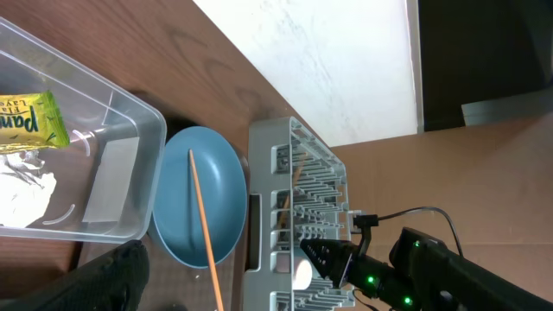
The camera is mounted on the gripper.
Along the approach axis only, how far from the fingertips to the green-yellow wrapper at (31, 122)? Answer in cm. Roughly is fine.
15 centimeters
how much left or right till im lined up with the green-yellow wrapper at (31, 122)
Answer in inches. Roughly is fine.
left 8 inches
